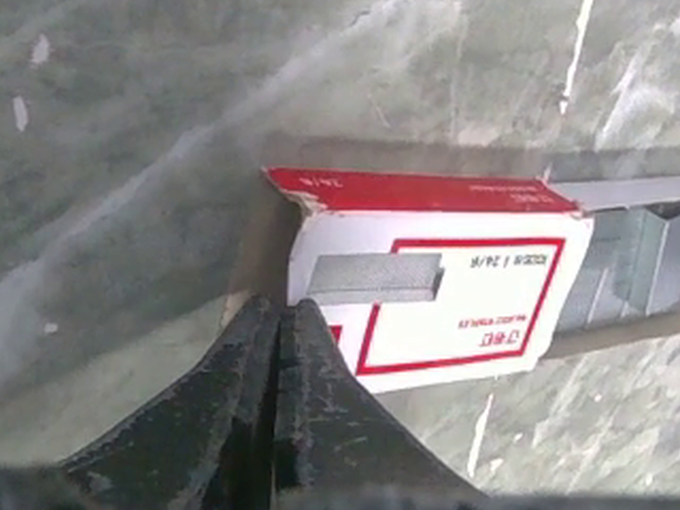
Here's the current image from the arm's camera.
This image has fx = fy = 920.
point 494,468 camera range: 0.235m.
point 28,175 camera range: 0.129m.
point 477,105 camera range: 0.173m.
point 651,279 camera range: 0.226m.
